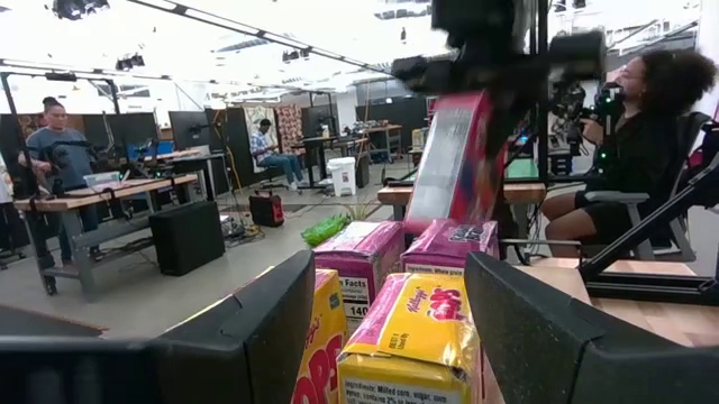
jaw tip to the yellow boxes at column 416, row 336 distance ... 2.9 centimetres
